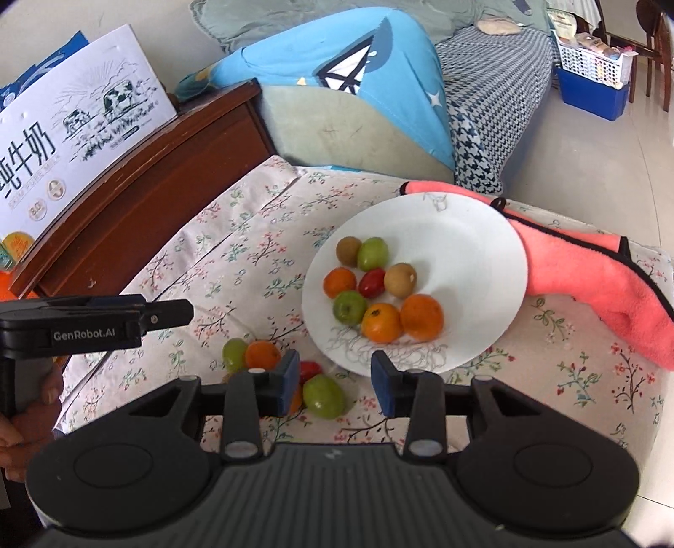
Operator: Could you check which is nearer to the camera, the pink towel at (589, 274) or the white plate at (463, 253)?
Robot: The pink towel
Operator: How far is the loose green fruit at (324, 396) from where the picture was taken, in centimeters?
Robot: Approx. 21.2 centimeters
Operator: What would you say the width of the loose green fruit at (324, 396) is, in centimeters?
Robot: Approx. 2.9 centimeters
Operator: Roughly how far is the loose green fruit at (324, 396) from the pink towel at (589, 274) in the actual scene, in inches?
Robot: Approx. 8.9 inches
